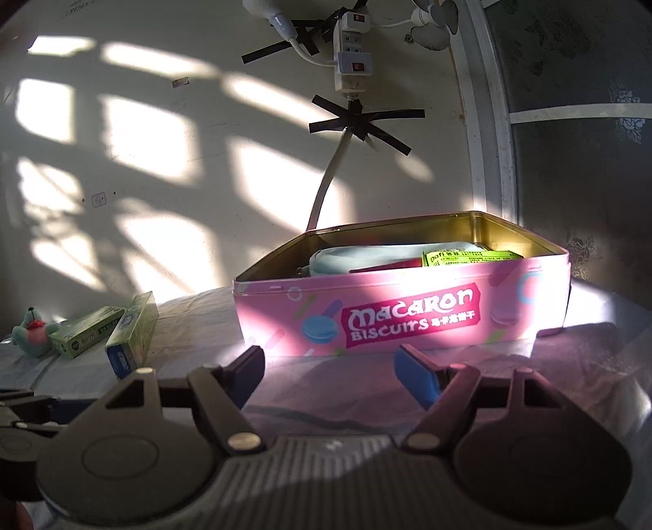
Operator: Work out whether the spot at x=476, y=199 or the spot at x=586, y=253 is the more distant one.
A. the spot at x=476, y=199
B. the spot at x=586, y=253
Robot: A
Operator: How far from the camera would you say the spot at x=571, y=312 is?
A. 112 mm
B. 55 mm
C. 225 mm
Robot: C
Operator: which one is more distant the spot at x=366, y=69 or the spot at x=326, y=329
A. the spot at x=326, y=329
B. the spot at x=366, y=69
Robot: B
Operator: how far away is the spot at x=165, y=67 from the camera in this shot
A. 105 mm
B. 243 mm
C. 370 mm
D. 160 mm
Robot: C
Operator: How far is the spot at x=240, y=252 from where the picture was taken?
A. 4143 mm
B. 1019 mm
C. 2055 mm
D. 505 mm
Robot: D
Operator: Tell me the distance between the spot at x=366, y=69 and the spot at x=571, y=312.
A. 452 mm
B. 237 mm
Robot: A
